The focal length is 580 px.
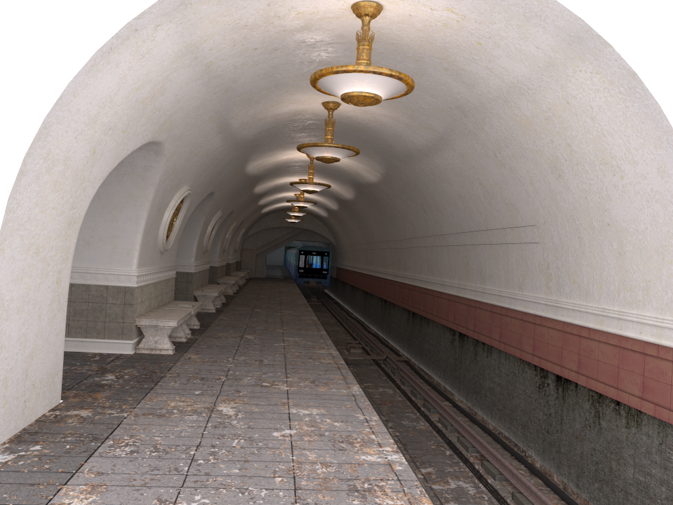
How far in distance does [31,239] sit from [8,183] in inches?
61.6

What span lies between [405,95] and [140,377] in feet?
14.7

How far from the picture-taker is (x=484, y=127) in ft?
24.7

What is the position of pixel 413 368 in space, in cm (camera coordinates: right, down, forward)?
(184, 276, 1387)

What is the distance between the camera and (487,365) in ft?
32.6

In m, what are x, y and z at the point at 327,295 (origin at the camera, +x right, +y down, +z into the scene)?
(-0.56, 2.74, 37.11)

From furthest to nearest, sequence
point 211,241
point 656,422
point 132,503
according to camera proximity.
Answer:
point 211,241 → point 656,422 → point 132,503

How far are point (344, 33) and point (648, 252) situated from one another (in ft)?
12.5

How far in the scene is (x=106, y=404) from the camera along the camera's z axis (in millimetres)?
5739

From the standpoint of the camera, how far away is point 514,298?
28.5 ft

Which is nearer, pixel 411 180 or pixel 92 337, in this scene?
pixel 92 337

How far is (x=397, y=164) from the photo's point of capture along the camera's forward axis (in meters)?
11.9

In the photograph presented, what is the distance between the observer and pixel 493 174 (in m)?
8.34

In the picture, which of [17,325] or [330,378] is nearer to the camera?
[17,325]

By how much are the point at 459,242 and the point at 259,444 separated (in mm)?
7174

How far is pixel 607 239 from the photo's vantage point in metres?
6.17

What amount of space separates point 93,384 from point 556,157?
577 cm

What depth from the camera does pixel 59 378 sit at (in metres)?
5.65

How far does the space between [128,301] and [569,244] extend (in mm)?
6040

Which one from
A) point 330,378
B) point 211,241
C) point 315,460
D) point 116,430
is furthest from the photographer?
point 211,241

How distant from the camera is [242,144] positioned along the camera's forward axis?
10.8 metres

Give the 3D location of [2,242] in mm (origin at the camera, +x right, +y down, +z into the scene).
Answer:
(-2417, -74, 4215)

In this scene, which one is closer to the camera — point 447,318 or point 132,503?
point 132,503
